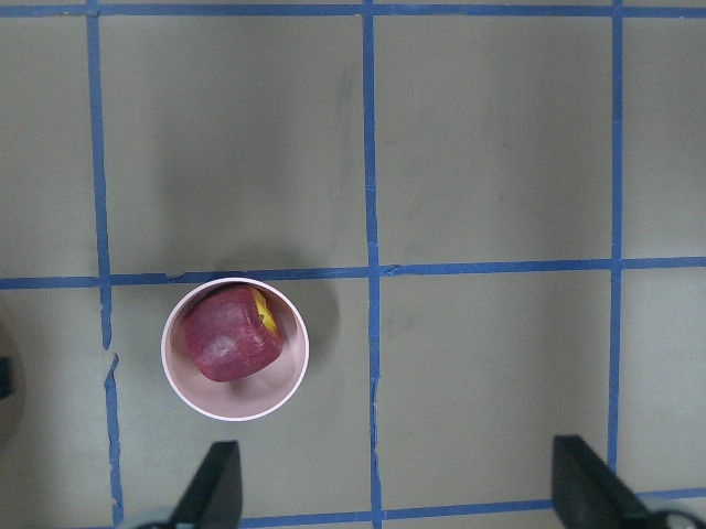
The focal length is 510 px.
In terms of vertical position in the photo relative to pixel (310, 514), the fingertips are further up.
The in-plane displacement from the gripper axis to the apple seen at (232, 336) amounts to 11.2 cm to the left and 2.4 cm down.
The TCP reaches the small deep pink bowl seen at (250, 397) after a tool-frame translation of 10.7 cm to the left, 8.8 cm down and 28.4 cm forward.
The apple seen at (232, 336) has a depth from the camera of 40.7 cm.
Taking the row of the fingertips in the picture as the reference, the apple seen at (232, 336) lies above it.
